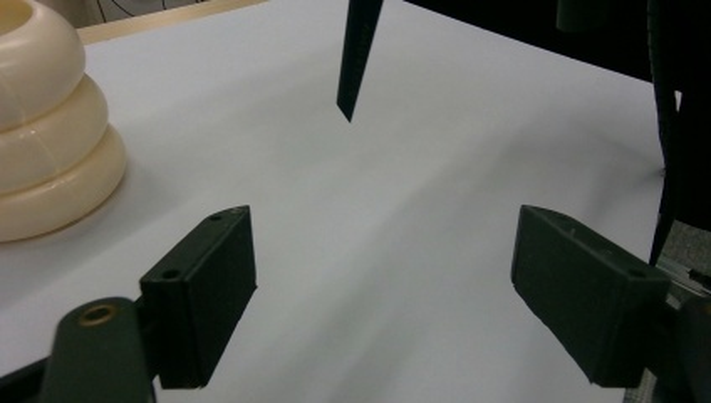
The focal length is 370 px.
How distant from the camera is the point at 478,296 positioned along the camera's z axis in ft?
0.688

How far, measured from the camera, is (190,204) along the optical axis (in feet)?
0.757

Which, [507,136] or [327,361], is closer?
[327,361]

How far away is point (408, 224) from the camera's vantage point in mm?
243

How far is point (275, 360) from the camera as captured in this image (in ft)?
0.558

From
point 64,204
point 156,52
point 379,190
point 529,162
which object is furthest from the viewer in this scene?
point 156,52

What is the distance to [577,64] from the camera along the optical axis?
0.485m

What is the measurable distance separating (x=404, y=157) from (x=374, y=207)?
0.065 m

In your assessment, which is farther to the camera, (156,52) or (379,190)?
(156,52)

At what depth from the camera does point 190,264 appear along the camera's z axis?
6.6 cm

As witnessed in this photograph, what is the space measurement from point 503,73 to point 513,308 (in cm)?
32.5

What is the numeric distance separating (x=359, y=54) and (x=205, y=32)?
33.1cm

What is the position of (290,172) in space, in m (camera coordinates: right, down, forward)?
(-0.047, -0.021, 0.264)

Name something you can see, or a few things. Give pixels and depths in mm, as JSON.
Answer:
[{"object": "holder", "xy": [46, 135], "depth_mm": 172}]

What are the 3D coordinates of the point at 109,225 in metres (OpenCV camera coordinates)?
(-0.143, 0.014, 0.211)

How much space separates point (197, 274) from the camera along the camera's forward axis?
0.065 m

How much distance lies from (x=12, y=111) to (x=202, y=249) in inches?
5.97

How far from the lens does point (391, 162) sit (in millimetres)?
287
